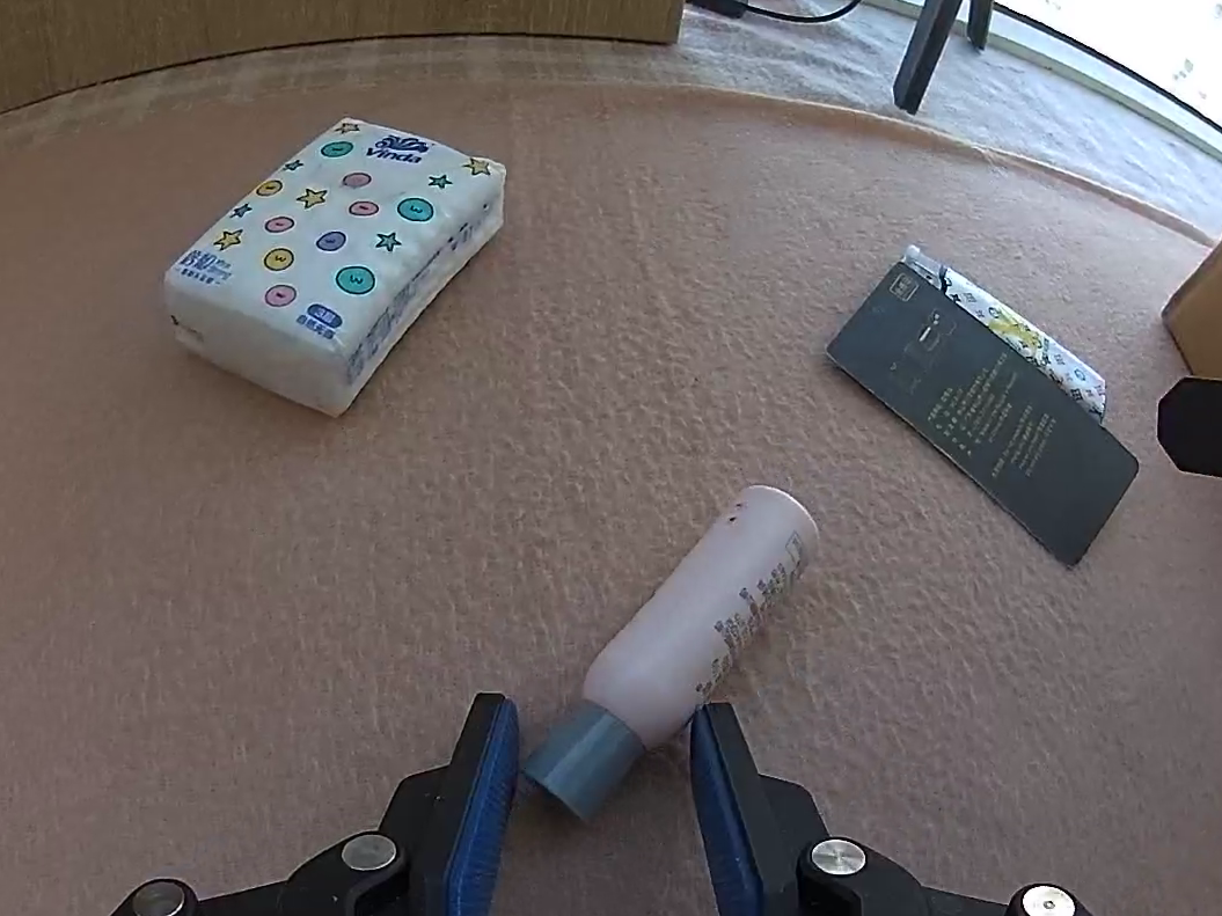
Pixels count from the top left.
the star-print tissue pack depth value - 13.5 cm
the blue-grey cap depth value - 11.3 cm
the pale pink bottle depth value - 12.5 cm
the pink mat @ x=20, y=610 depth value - 11.8 cm
